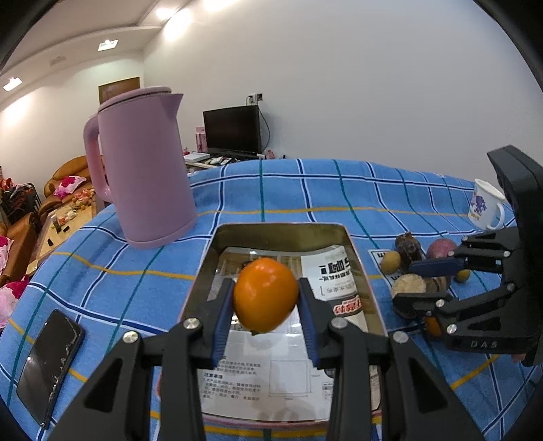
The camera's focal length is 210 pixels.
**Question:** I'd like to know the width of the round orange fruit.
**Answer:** 33 millimeters

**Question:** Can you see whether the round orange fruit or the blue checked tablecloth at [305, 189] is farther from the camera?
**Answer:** the blue checked tablecloth

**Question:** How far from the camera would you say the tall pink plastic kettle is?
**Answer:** 232 millimeters

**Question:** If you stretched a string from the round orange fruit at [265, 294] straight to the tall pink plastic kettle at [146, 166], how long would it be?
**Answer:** 238 millimeters

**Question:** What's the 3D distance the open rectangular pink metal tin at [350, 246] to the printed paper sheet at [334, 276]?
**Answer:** 38 millimeters

